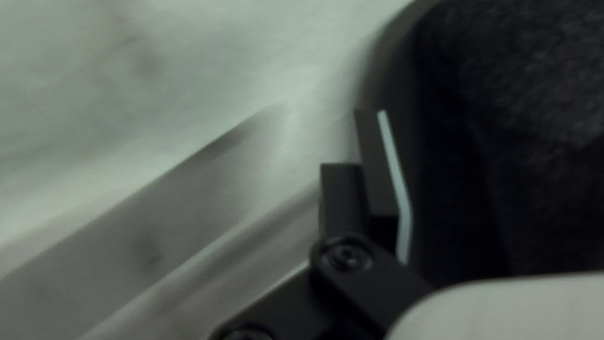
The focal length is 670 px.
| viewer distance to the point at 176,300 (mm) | 193 |
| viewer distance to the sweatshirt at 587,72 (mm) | 161 |
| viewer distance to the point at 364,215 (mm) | 114 |
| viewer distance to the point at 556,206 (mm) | 174 |
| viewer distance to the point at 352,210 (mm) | 124 |
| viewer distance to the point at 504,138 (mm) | 166 |
